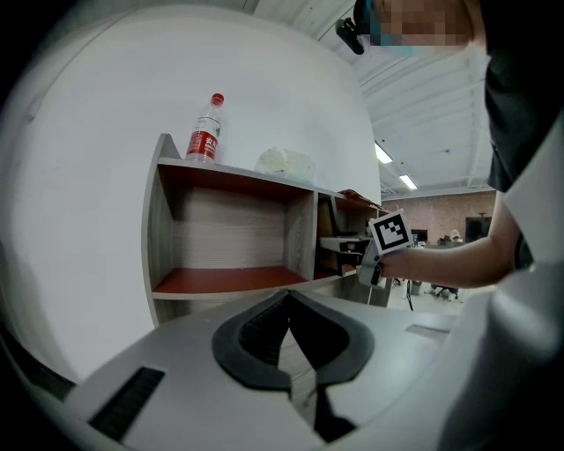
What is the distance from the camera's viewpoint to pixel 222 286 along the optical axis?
0.221m

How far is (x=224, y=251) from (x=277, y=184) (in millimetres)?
214

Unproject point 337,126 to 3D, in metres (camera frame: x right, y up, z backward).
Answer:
(0.261, 0.481, -0.536)

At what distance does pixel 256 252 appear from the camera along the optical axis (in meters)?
0.361

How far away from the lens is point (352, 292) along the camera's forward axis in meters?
0.485

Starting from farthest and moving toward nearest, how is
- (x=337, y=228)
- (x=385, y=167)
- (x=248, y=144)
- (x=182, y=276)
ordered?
(x=385, y=167), (x=248, y=144), (x=337, y=228), (x=182, y=276)

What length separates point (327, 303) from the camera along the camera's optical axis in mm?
79

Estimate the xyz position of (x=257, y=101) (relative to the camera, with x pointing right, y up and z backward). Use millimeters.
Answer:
(-88, 421, -354)

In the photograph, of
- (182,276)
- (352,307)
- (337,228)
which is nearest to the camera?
(352,307)

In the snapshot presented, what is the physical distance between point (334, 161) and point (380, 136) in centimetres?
205.0

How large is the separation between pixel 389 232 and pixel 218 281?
0.335m

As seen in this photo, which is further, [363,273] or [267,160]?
[267,160]

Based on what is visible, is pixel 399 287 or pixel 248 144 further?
pixel 399 287

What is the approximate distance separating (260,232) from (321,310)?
1.016 ft

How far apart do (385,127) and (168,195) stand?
2.465 metres

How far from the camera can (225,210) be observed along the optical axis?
32.3 cm

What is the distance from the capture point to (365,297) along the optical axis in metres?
0.435

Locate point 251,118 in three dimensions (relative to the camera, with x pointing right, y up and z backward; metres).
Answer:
(-0.100, 0.336, -0.348)

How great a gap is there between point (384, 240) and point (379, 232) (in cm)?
1.7

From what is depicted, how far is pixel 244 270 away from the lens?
0.322 metres

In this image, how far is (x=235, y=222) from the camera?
335 millimetres

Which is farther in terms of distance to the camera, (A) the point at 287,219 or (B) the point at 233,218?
(A) the point at 287,219

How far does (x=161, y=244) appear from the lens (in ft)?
0.655
